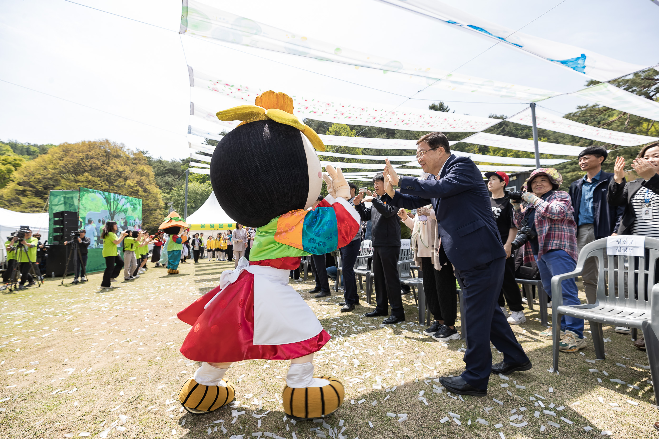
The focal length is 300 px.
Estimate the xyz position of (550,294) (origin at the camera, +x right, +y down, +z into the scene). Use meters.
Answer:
(2.58, 0.88, 3.50)

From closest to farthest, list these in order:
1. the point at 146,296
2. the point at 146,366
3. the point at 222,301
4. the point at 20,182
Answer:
the point at 222,301 < the point at 146,366 < the point at 146,296 < the point at 20,182

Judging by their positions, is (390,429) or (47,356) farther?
(47,356)

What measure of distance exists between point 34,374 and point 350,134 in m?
21.2

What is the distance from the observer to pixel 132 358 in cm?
341

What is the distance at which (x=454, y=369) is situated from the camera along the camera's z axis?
9.16 ft

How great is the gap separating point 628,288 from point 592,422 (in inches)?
50.7

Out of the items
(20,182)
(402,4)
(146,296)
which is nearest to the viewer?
(402,4)

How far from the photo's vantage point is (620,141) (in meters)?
8.73

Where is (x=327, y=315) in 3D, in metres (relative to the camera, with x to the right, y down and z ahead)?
(-0.04, 1.55, 4.85)

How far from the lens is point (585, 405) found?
212cm

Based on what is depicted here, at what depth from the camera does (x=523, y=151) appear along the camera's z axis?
12.1 metres

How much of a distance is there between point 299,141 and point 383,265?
2.83 meters

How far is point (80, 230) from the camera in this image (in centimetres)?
1084

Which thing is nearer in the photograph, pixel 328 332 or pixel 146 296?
pixel 328 332

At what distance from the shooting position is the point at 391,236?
14.2ft

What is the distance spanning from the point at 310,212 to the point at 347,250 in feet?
10.9

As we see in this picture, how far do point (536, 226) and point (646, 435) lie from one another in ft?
6.99

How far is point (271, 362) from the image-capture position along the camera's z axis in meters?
3.28

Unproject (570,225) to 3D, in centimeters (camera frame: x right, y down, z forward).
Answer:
(265, 7, 330)

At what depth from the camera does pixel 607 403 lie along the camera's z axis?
7.02 feet

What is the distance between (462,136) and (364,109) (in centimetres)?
568

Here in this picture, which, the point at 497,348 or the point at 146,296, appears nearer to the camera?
the point at 497,348
